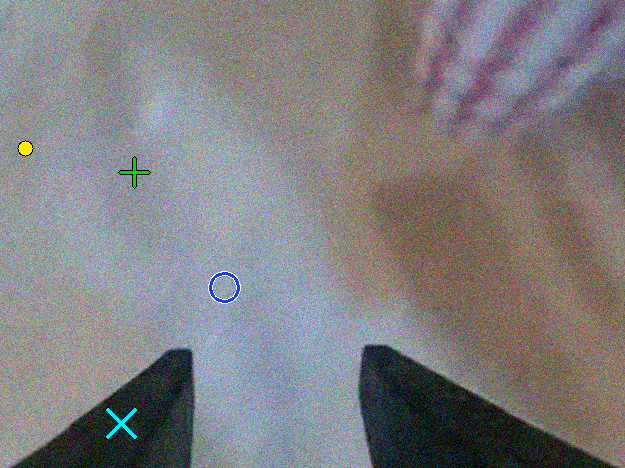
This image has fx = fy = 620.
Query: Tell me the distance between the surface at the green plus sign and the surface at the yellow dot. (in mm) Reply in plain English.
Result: The 3D distance between the surface at the green plus sign and the surface at the yellow dot comes to 41 mm.
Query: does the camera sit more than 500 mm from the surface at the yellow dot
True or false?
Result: False.
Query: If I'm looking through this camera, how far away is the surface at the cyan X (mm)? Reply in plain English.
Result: The picture puts the surface at the cyan X at a depth of 69 mm.
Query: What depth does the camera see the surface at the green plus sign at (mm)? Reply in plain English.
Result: The distance from the camera to the surface at the green plus sign is 215 mm.
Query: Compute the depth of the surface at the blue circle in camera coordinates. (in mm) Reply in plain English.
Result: In camera coordinates, the surface at the blue circle has a depth of 203 mm.
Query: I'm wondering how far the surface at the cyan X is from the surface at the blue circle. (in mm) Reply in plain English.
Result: The surface at the blue circle and the surface at the cyan X are 134 mm apart.
